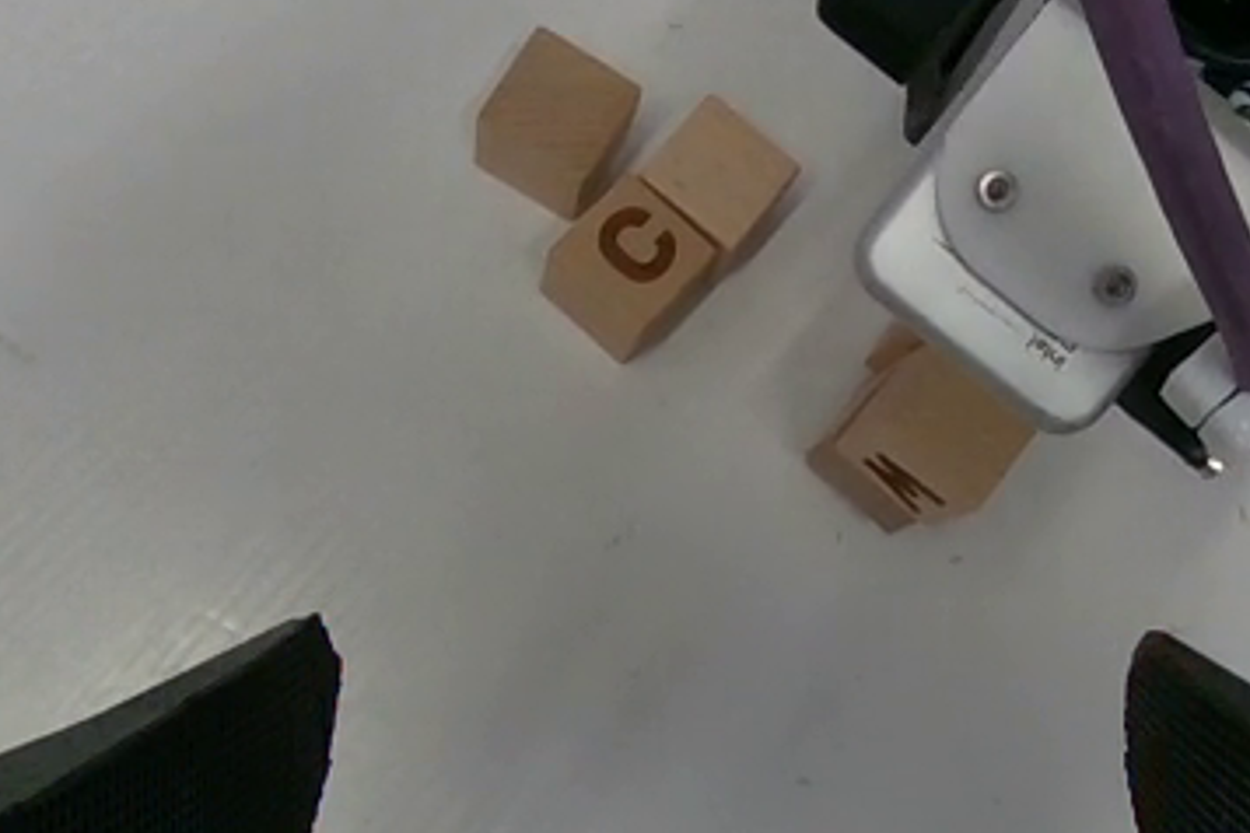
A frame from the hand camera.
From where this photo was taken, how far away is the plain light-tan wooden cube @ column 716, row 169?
33.8 cm
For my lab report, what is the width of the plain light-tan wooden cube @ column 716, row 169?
3.3 cm
